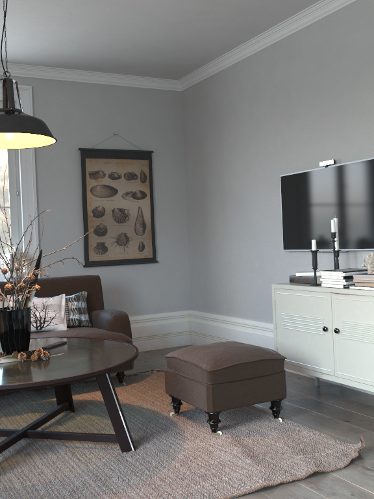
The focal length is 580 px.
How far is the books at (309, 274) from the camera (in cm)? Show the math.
Edges: (295, 273), (321, 273)
True size ≈ 18.1 cm
Size in the image = 321 - 295 = 26 px
Depth = focal length × true size / size in the image = 580 × 18.1 / 26 = 403.8 cm
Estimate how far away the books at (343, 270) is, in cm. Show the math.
Edges: (320, 272), (367, 269)
True size ≈ 29.3 cm
Size in the image = √((367 - 320)² + (272 - 269)²) = 47 px
Depth = focal length × true size / size in the image = 580 × 29.3 / 47 = 361.6 cm
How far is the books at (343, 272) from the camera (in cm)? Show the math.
Edges: (321, 273), (366, 271)
True size ≈ 28.6 cm
Size in the image = √((366 - 321)² + (273 - 271)²) = 45 px
Depth = focal length × true size / size in the image = 580 × 28.6 / 45 = 368.6 cm
